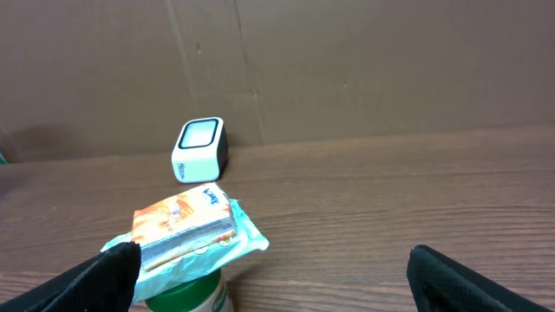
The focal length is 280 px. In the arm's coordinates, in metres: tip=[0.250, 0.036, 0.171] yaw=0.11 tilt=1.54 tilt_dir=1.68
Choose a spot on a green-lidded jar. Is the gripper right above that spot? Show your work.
Green-lidded jar: pixel (199, 295)
Going straight down, the gripper lands: below the image
Gap right in the image ≈ -0.077 m
Gap up in the image ≈ 0.077 m
Image right, in the arm's axes = (cos(yaw), sin(yaw)) = (cos(0.11), sin(0.11)) = (0.994, 0.110)
Image up, in the arm's axes = (-sin(yaw), cos(yaw)) = (-0.110, 0.994)
Move = gap right * image right + gap up * image up = -0.077 * (0.994, 0.110) + 0.077 * (-0.110, 0.994) = (-0.085, 0.068) m
Goal = tip + move = (0.250, 0.036) + (-0.085, 0.068) = (0.165, 0.104) m
Distance to move = sqrt((-0.085)^2 + 0.068^2) = 0.109 m
Lined up (within 0.02 m)? 0.109 >= 0.02, so no
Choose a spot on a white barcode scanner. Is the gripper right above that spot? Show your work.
White barcode scanner: pixel (199, 155)
Going straight down, the gripper lands: below the image
Gap right in the image ≈ -0.159 m
Gap up in the image ≈ 0.383 m
Image right, in the arm's axes = (cos(yaw), sin(yaw)) = (cos(0.11), sin(0.11)) = (0.994, 0.110)
Image up, in the arm's axes = (-sin(yaw), cos(yaw)) = (-0.110, 0.994)
Move = gap right * image right + gap up * image up = -0.159 * (0.994, 0.110) + 0.383 * (-0.110, 0.994) = (-0.200, 0.363) m
Goal = tip + move = (0.250, 0.036) + (-0.200, 0.363) = (0.050, 0.399) m
Distance to move = sqrt((-0.200)^2 + 0.363^2) = 0.414 m
Lined up (within 0.02 m)? 0.414 >= 0.02, so no
